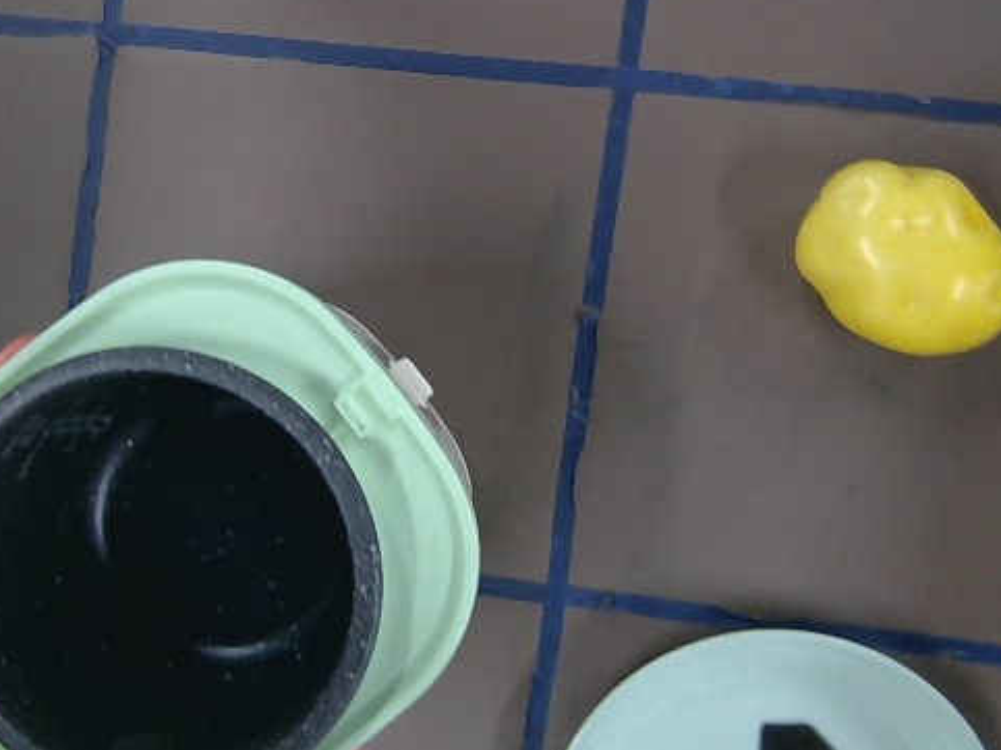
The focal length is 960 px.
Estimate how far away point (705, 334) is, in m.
0.436
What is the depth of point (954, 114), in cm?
42.0
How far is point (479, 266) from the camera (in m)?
0.444
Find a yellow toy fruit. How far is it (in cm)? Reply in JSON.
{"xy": [902, 251], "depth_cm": 38.0}
